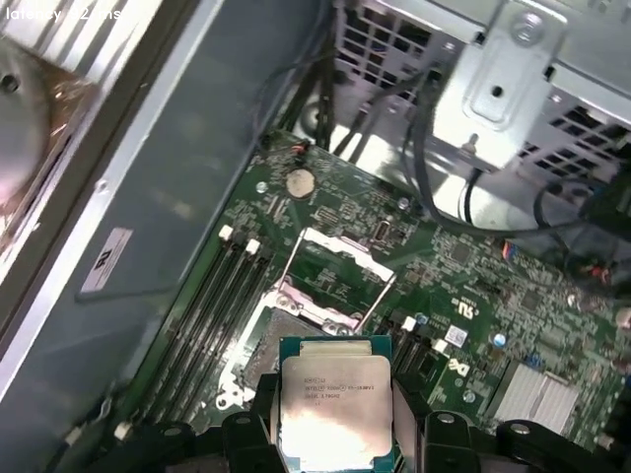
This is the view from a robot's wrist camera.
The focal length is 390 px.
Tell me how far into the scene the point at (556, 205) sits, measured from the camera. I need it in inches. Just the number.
11.4
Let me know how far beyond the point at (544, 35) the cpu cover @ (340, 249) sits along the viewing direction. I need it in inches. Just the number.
3.0
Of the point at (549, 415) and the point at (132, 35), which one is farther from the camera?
point at (132, 35)
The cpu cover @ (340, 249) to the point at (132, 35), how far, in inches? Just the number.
9.5
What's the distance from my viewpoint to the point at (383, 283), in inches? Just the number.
10.8
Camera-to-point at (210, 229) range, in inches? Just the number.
10.8
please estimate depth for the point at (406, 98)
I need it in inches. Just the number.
11.3
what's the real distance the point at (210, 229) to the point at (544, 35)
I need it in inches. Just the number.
9.0
